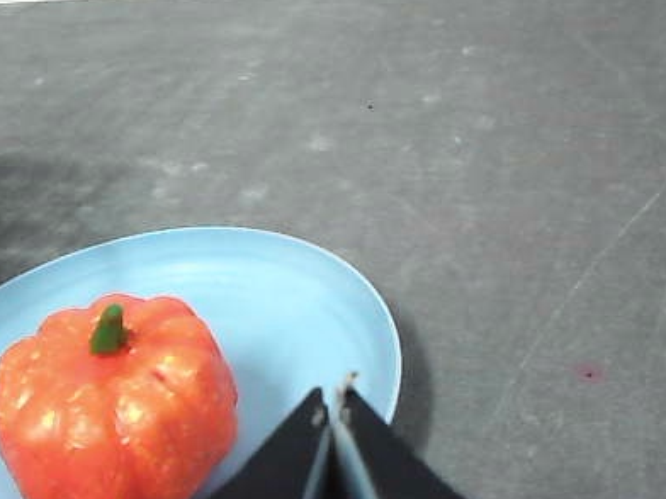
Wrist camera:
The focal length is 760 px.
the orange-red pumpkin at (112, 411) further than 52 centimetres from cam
No.
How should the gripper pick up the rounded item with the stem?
Grip it gently around its sides and lift it straight up, rather than pulling on the stem.
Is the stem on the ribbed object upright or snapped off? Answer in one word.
Upright
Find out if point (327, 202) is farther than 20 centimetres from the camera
Yes.
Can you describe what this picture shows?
A shiny orange-red pumpkin with a green stem sits on a light blue plate on a worn grey surface, with the dark tips of a gripper at the bottom edge.
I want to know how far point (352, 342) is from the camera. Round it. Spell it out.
Thirty-one centimetres.
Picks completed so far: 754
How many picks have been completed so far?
754 picks
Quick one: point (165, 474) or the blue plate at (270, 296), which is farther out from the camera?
The blue plate at (270, 296).
